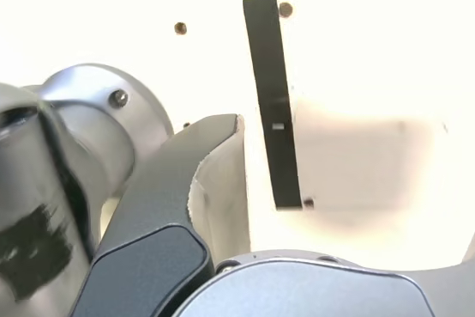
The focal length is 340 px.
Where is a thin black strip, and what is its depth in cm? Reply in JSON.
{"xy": [261, 9], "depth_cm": 19.3}
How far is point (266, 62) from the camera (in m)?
0.206
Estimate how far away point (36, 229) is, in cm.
15.3
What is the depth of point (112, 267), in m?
0.067
